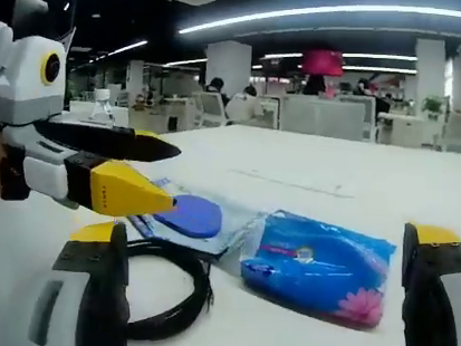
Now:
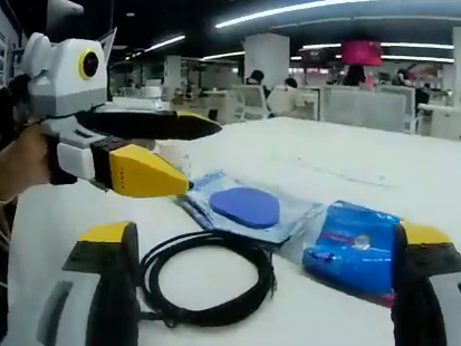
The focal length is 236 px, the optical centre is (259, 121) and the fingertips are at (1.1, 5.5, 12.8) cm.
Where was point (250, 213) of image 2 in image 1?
[191, 222]
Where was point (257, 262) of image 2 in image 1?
[193, 273]
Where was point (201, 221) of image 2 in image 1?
[142, 229]
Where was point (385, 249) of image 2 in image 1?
[329, 263]
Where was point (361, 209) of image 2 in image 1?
[303, 219]
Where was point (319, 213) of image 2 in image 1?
[259, 223]
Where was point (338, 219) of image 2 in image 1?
[278, 230]
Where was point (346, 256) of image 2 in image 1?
[287, 269]
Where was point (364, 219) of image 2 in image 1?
[306, 230]
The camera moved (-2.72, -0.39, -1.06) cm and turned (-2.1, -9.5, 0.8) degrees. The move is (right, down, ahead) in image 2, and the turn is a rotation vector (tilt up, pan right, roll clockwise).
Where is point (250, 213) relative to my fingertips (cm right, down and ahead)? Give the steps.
Match in image 1: (191, 222)
Lens distortion: too large to triangulate
Depth ≈ 29.9 cm
Right of the camera ≈ -1.1 cm
Down from the camera ≈ 12.4 cm
Offset = (right, down, depth) − fingertips = (-1.1, 12.4, 29.9) − (1.1, 5.5, 12.8) = (-2.2, 6.9, 17.1) cm
Between the fingers? no
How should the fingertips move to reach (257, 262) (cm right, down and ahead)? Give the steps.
Match in image 1: (193, 273)
Lens distortion: too large to triangulate
Depth ≈ 21.3 cm
Right of the camera ≈ -0.2 cm
Down from the camera ≈ 14.7 cm
Offset = (right, down, depth) − fingertips = (-0.2, 14.7, 21.3) − (1.1, 5.5, 12.8) = (-1.3, 9.2, 8.5) cm
Between the fingers? no
